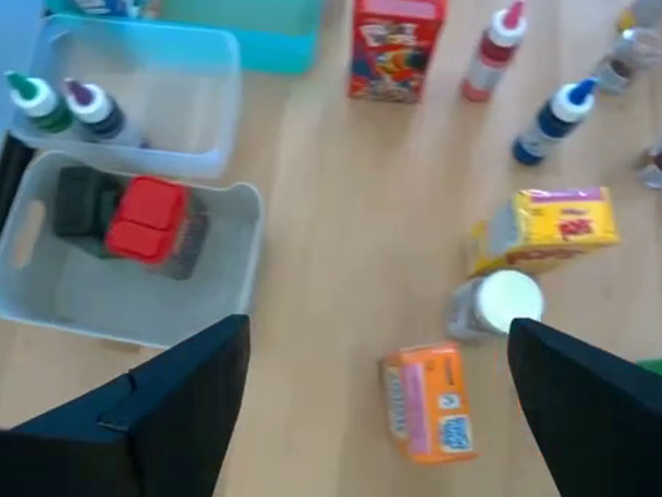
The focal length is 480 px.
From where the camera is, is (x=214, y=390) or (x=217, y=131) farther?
(x=217, y=131)

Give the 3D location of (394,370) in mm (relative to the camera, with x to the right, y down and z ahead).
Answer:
(49, 94, 366)

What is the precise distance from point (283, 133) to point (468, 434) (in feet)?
1.069

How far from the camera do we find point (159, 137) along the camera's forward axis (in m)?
0.479

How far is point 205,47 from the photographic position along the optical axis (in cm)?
45.6

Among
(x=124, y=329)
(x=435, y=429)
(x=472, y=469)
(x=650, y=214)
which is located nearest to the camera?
(x=435, y=429)

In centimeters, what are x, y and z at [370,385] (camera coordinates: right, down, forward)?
(3.5, 12.1, 42.0)

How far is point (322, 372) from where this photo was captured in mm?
423

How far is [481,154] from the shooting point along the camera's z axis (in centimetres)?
47.8

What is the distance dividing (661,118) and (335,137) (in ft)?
1.113

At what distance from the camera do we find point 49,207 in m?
0.402

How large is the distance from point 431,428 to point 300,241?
0.219 metres

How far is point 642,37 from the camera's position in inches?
17.60

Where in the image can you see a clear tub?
(136,269)

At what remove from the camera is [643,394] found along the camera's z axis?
0.068 m

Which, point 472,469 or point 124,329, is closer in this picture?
point 472,469

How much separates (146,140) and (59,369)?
22.7 centimetres

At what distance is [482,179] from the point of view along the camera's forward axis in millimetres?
471
